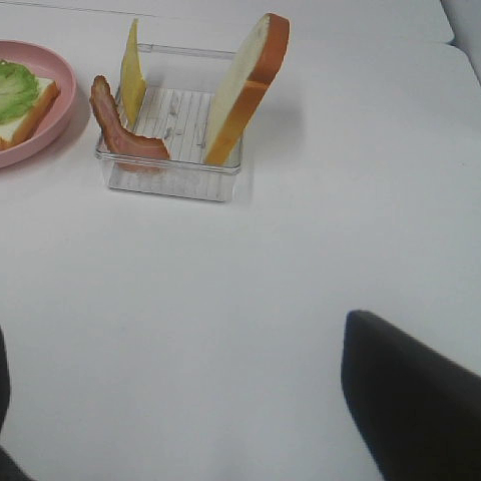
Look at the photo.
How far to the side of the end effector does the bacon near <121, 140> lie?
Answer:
Left: 1.4 inches.
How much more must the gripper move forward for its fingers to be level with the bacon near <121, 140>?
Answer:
14.2 inches.
